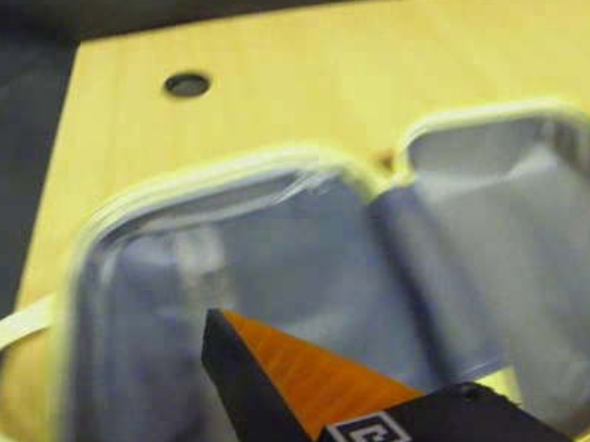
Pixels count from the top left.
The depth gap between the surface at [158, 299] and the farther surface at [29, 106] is 27.4 cm.
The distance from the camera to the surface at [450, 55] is 53.2 cm.
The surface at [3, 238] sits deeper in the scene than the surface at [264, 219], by 31.9 cm.
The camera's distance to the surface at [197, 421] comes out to 23.9 cm.
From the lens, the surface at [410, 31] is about 56.6 cm away.
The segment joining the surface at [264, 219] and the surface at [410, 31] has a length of 39.6 cm.
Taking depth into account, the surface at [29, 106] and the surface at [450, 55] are 56.6 cm apart.
